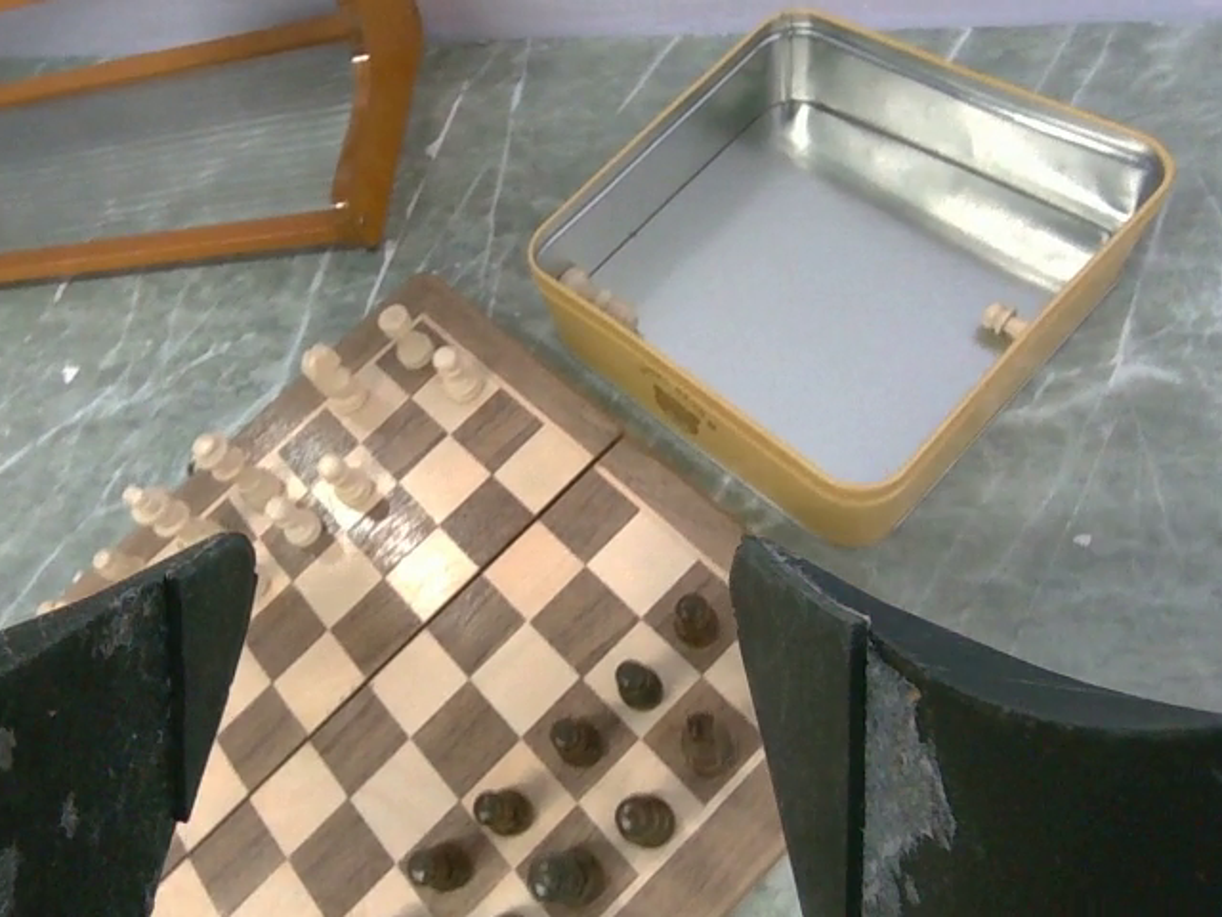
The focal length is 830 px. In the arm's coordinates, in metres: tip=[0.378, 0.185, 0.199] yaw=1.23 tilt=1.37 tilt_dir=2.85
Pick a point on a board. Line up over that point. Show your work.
Board: at (438, 734)
Spot straight below the gripper: (630, 726)
Error right in the picture: about -0.072 m
Error up in the picture: about 0.000 m
Picture right, in the arm's axes = (cos(yaw), sin(yaw)) = (cos(1.23), sin(1.23)) = (0.334, 0.942)
Picture up, in the arm's axes = (-sin(yaw), cos(yaw)) = (-0.942, 0.334)
Move = error right * picture right + error up * picture up = -0.072 * (0.334, 0.942) + 0.000 * (-0.942, 0.334) = (-0.024, -0.068) m
Target = tip + move = (0.378, 0.185) + (-0.024, -0.068) = (0.354, 0.117) m
Length of the move = sqrt((-0.024)^2 + (-0.068)^2) = 0.072 m
Lined up before moving (within 0.02 m)? 0.072 >= 0.02, so no
